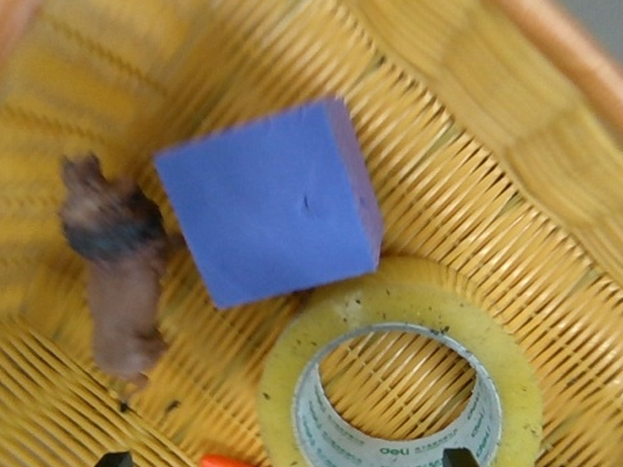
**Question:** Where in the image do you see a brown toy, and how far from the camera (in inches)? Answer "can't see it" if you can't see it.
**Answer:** 116,265, 7.9in

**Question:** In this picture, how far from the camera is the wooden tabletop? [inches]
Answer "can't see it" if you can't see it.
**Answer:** can't see it

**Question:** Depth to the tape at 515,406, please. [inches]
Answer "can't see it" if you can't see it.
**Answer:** Around 7.3in

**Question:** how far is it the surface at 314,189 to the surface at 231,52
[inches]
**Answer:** Around 3.4in

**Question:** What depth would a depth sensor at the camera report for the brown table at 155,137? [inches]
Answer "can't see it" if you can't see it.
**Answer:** can't see it

